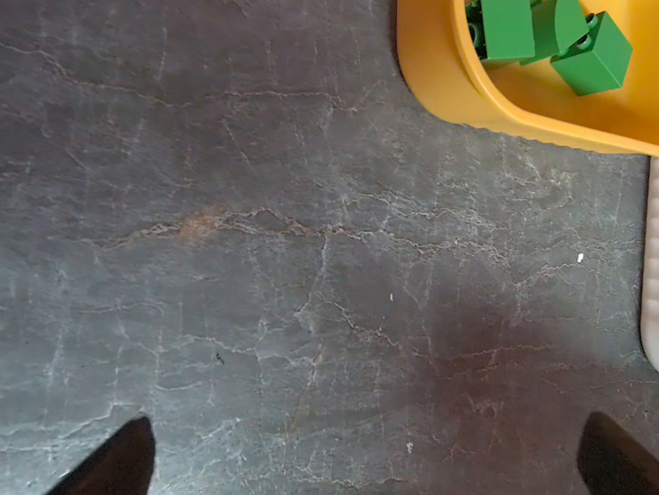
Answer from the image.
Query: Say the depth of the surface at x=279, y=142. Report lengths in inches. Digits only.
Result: 8.2
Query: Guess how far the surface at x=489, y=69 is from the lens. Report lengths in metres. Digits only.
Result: 0.258
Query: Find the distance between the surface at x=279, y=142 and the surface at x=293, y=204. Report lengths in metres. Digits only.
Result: 0.029
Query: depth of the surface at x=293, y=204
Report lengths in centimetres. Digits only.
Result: 21.5
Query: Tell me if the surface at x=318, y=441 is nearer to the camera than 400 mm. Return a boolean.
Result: True
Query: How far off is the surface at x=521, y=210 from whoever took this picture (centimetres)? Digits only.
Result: 28.4
